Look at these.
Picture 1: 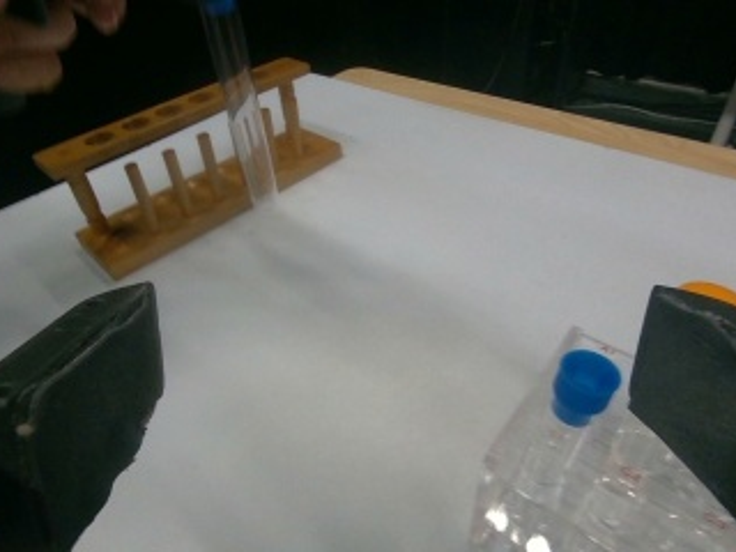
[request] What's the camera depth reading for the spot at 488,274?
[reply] 35.0 cm from the camera.
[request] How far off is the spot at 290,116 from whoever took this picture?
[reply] Roughly 46.0 cm.
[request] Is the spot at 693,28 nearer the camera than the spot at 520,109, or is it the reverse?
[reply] Looks like the spot at 520,109.
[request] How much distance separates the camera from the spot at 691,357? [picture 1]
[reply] Close to 7.4 cm.
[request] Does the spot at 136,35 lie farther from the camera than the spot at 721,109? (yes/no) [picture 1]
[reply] no
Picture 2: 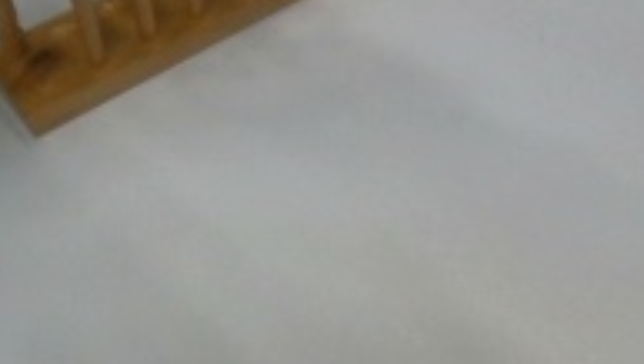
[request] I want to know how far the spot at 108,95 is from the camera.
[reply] 34.9 cm from the camera.
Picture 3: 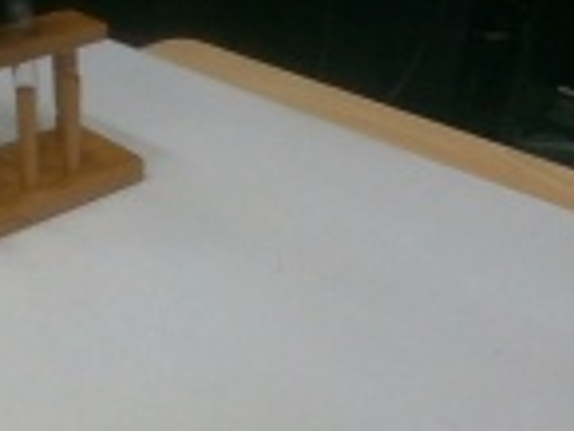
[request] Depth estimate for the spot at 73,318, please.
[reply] That's 38.5 cm.
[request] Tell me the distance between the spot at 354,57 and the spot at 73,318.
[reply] About 145.7 cm, straight-line.
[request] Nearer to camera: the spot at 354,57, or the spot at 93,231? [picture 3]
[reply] That's the spot at 93,231.
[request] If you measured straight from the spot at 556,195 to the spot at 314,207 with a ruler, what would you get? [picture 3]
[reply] Straight line: 17.3 cm.
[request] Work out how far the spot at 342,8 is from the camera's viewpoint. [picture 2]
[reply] Looks like 39.9 cm.
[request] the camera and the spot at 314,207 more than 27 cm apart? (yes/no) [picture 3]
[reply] yes
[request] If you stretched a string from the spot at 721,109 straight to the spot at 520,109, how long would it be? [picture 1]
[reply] Around 170.5 cm, point to point.
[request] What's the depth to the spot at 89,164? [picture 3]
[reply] That's 48.5 cm.
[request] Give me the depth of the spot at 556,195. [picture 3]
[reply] It's about 58.2 cm away.
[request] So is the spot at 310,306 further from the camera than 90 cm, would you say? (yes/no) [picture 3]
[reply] no
